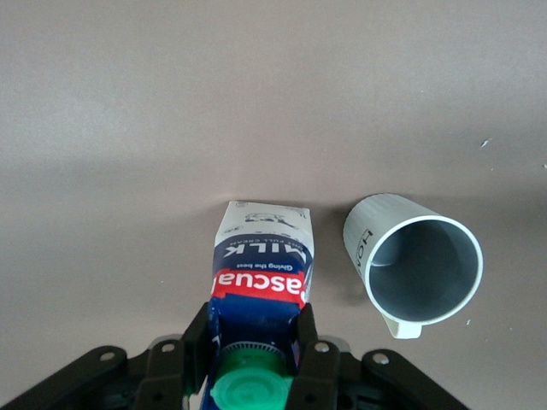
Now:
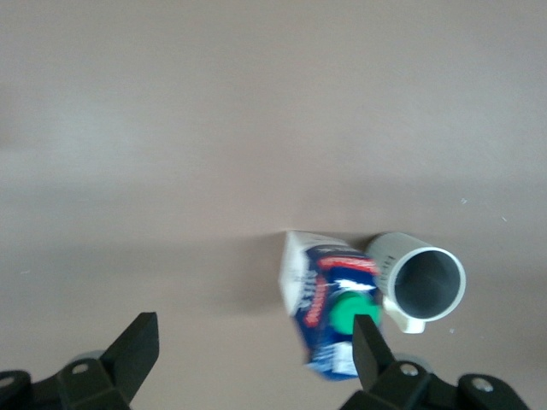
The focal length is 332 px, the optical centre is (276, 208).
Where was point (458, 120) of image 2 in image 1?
[478, 17]
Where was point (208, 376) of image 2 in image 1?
hidden
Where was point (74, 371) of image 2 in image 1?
on the gripper
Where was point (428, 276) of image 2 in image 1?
[431, 255]
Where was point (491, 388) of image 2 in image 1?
on the gripper
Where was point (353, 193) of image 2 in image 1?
[320, 141]
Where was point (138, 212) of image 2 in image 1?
[27, 184]
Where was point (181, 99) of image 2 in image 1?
[58, 16]
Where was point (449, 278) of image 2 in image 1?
[460, 261]
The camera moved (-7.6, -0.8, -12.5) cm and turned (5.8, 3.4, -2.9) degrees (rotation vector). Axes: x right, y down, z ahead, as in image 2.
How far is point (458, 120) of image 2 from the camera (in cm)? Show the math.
Same point in image 1: (478, 17)
Lens distortion: small
Corrected for the turn = (478, 17) rotated by (-5.8, -3.4, 2.9) degrees = (451, 74)
Shift in y = 74 - 120 = -46 px
Pixels from centre = 74 - 208 = -134 px
Depth = (focal length * move down - pixels from centre * move ahead) / shift = (332 * (-0.8) - (-134) * (-12.5)) / (-46) = (-265.6 - 1675) / (-46) = -1940.6 / (-46) = 42.2 cm
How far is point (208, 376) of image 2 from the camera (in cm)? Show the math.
Same point in image 1: hidden, so can't triangulate
Depth by eye ≈ 45.7 cm
